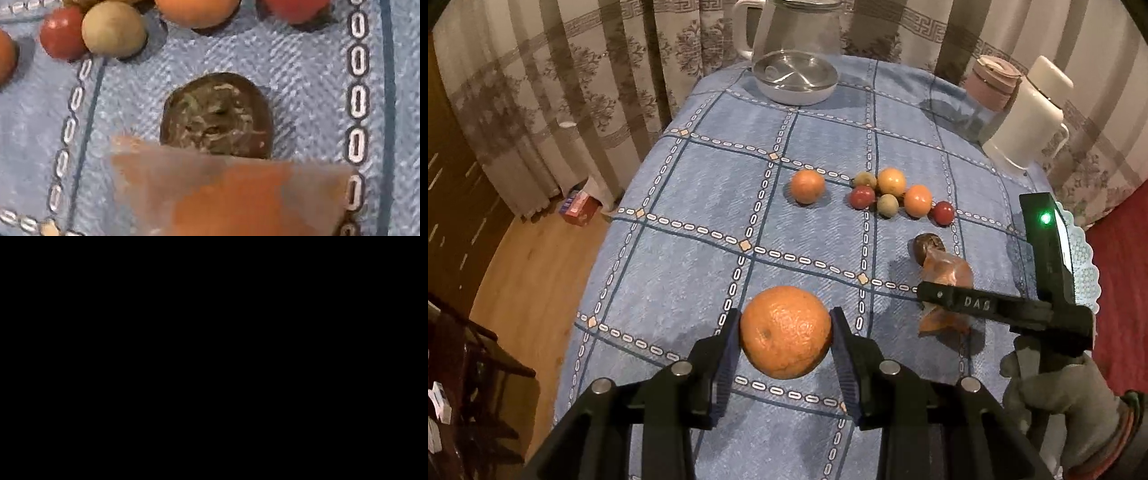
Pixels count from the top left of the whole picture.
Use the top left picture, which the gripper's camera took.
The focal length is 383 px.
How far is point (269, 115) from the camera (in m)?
0.124
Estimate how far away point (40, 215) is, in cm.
17.0
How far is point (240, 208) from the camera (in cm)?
9.7
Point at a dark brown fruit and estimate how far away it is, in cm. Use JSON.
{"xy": [217, 116], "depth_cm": 12.1}
